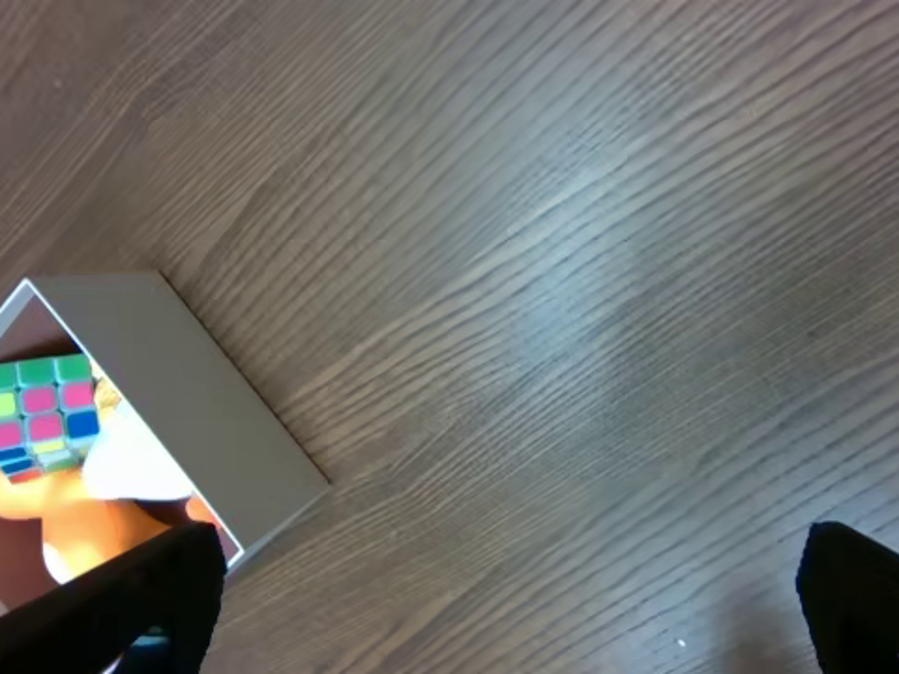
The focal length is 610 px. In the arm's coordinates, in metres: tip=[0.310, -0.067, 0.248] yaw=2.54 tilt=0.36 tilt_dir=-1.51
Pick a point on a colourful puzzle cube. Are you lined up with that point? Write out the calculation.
Colourful puzzle cube: at (40, 418)
Spot straight below the gripper: (607, 330)
Gap right in the picture ≈ -0.335 m
Gap up in the picture ≈ -0.059 m
Picture right, in the arm's axes = (cos(yaw), sin(yaw)) = (cos(2.54), sin(2.54)) = (-0.824, 0.566)
Picture up, in the arm's axes = (-sin(yaw), cos(yaw)) = (-0.566, -0.824)
Move = gap right × picture right + gap up × picture up = -0.335 × (-0.824, 0.566) + (-0.059) × (-0.566, -0.824) = (0.309, -0.141) m
Target = tip + move = (0.310, -0.067) + (0.309, -0.141) = (0.619, -0.208) m
Distance to move = √(0.309² + (-0.141)²) = 0.340 m
Lined up (within 0.02 m)? 0.340 ≥ 0.02, so no
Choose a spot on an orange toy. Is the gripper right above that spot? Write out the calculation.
Orange toy: at (92, 530)
Spot straight below the gripper: (607, 330)
Gap right in the picture ≈ -0.308 m
Gap up in the picture ≈ -0.130 m
Picture right, in the arm's axes = (cos(yaw), sin(yaw)) = (cos(2.54), sin(2.54)) = (-0.824, 0.566)
Picture up, in the arm's axes = (-sin(yaw), cos(yaw)) = (-0.566, -0.824)
Move = gap right × picture right + gap up × picture up = -0.308 × (-0.824, 0.566) + (-0.130) × (-0.566, -0.824) = (0.327, -0.067) m
Target = tip + move = (0.310, -0.067) + (0.327, -0.067) = (0.637, -0.134) m
Distance to move = √(0.327² + (-0.067)²) = 0.334 m
Lined up (within 0.02 m)? 0.334 ≥ 0.02, so no
